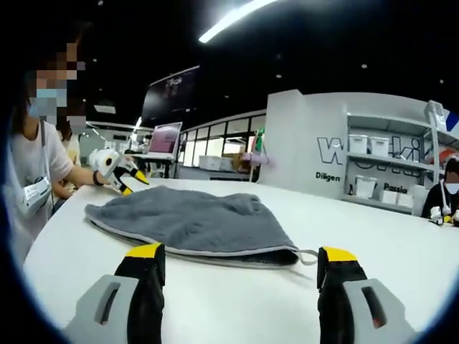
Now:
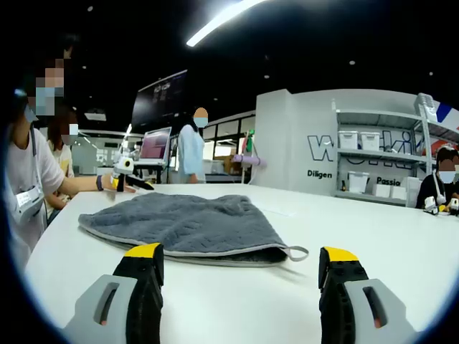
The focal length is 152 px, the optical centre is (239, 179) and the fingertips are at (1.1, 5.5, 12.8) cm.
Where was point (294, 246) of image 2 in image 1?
[306, 249]
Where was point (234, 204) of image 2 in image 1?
[244, 203]
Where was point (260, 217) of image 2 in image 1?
[271, 218]
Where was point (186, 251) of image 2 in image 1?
[194, 250]
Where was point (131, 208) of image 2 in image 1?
[139, 201]
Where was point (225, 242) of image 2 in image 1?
[235, 242]
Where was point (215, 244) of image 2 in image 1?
[225, 244]
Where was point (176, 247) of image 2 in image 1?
[185, 245]
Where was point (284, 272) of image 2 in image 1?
[293, 275]
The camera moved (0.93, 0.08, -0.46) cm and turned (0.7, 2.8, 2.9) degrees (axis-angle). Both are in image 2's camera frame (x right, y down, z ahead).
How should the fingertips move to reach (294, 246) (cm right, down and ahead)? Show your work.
Match in image 1: (306, 249)
Lens distortion: too large to triangulate
Depth by eye ≈ 16.9 cm
Right of the camera ≈ 7.0 cm
Down from the camera ≈ 8.4 cm
Offset = (right, down, depth) - fingertips = (7.0, 8.4, 16.9) - (1.1, 5.5, 12.8) = (5.9, 2.9, 4.1) cm
Between the fingers? no
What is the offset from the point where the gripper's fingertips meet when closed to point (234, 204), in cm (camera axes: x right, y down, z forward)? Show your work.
Match in image 1: (244, 203)
Lens distortion: small
With the camera's turn undone = (244, 203) rotated by (-0.7, -2.8, -2.9) degrees = (238, 205)
Shift in x = 238 - 234 = 4 px, too small to triangulate
Depth by eye ≈ 35.5 cm
Right of the camera = (x - centre x) * depth / focal length = (234 - 239) * 35.5 / 152 = -1.2 cm
Down from the camera = (y - centre y) * depth / focal length = (204 - 179) * 35.5 / 152 = 5.8 cm
Offset = (right, down, depth) - fingertips = (-1.2, 5.8, 35.5) - (1.1, 5.5, 12.8) = (-2.3, 0.3, 22.7) cm
Between the fingers? no
